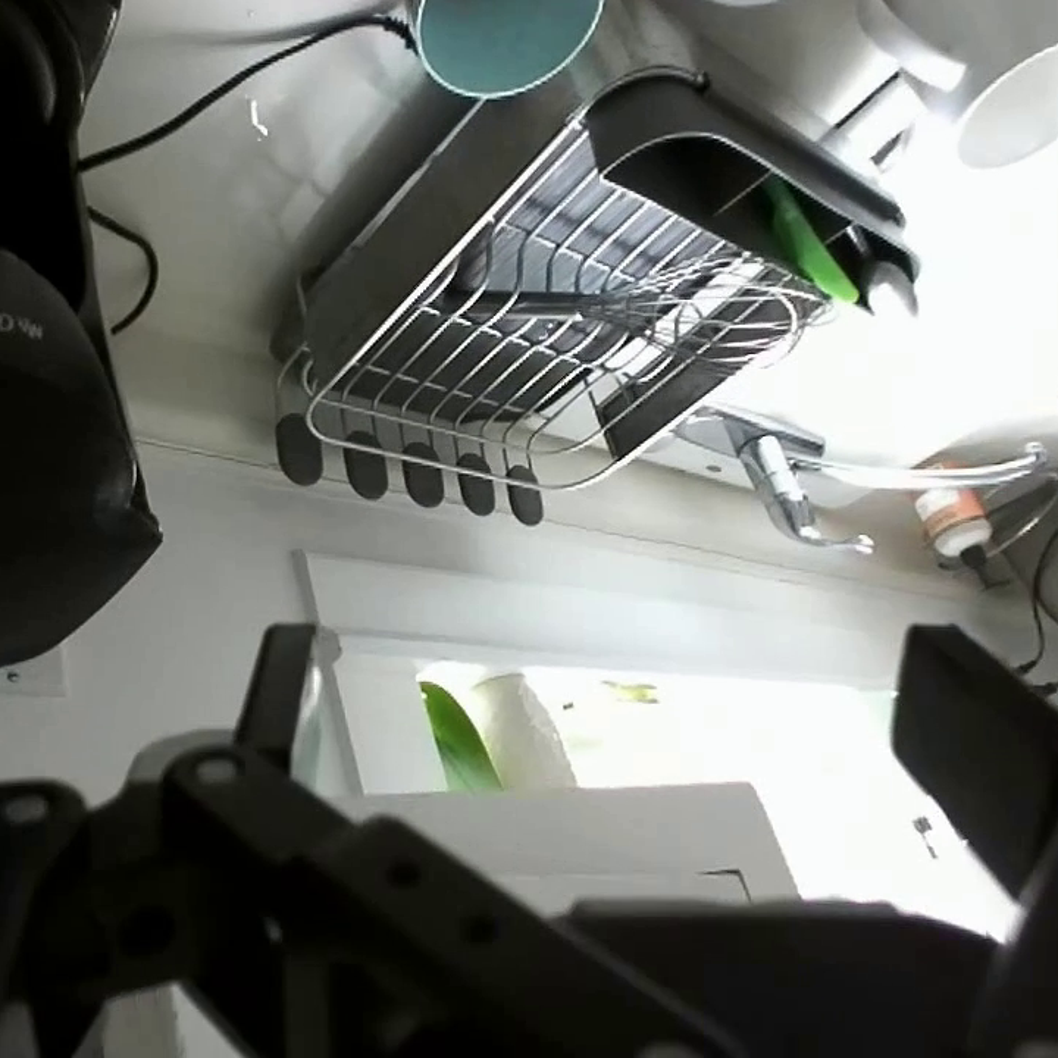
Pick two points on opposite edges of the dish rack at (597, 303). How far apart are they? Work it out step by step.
Physical size ~ 37.7 cm
Edges: (321, 441), (787, 129)
Apparent size = sqrt((787 - 321)**2 + (441 - 129)**2) = 561 px
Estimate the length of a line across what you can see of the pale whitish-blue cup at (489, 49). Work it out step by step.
Physical size ~ 7.8 cm
Edges: (418, 49), (579, 49)
Apparent size = 579 - 418 = 161 px
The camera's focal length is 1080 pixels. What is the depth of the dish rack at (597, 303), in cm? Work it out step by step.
Distance = focal length * physical size / apparent size = 1080 * 37.7 / 561 = 72.6 cm
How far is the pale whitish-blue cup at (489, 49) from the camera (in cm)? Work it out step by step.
Distance = focal length * physical size / apparent size = 1080 * 7.8 / 161 = 52.3 cm
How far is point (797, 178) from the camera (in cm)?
60.4
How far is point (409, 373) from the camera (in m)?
0.845
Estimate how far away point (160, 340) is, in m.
0.802
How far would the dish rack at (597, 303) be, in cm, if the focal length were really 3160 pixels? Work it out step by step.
Distance = focal length * physical size / apparent size = 3160 * 37.7 / 561 = 212.4 cm
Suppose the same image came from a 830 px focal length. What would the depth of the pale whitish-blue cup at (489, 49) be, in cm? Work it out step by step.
Distance = focal length * physical size / apparent size = 830 * 7.8 / 161 = 40.2 cm
